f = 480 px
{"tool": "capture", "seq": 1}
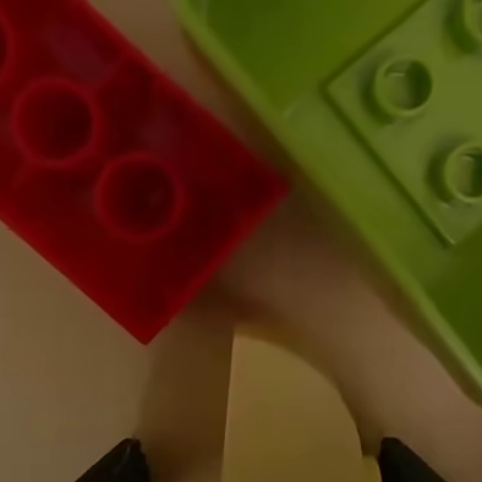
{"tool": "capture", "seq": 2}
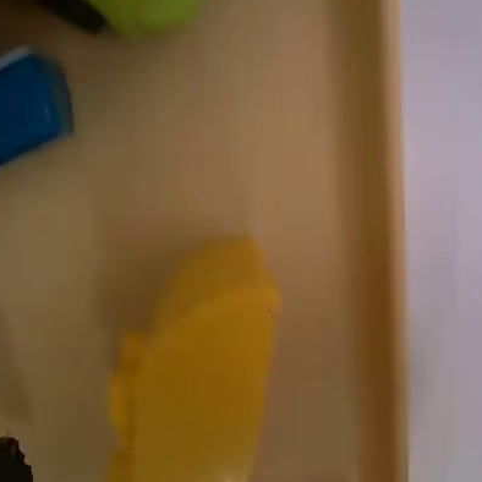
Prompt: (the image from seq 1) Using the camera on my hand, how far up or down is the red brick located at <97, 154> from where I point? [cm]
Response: 5.9 cm up

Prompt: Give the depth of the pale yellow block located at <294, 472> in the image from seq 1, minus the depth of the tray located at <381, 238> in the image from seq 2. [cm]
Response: -2.1 cm

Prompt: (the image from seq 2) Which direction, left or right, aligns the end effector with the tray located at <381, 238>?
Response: Right

